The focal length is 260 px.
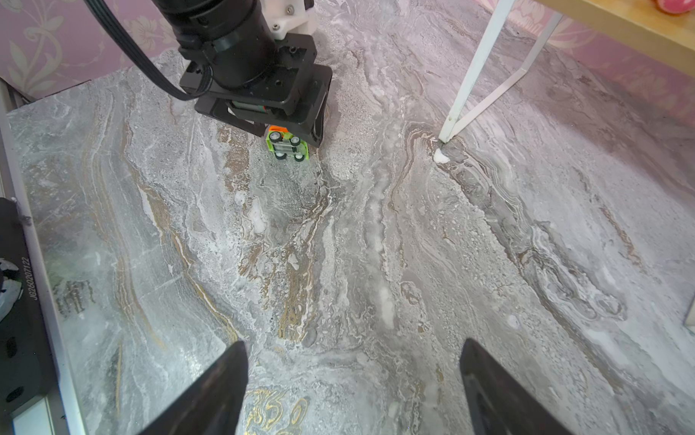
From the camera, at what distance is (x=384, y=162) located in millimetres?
305

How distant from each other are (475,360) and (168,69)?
472mm

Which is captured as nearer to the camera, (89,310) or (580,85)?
(89,310)

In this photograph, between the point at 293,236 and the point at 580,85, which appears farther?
the point at 580,85

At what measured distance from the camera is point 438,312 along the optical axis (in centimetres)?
23.5

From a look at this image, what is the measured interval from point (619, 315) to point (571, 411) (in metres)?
0.101

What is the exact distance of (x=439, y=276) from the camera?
249mm

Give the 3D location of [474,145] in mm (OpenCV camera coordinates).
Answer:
(162, -85, 320)

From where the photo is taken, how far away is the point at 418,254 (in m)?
0.258

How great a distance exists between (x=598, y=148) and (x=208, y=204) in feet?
1.570

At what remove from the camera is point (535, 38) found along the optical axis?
422 mm

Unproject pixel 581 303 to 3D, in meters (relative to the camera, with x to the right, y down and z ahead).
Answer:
(0.222, 0.075, 0.241)

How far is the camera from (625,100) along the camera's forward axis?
362 millimetres

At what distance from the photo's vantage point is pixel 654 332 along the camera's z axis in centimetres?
23.2

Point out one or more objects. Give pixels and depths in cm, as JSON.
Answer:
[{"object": "white shelf leg", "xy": [471, 75], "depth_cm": 24.2}]

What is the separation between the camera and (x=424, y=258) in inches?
10.10

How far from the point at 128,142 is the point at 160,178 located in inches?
2.83

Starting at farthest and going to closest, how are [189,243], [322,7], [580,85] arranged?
[322,7], [580,85], [189,243]
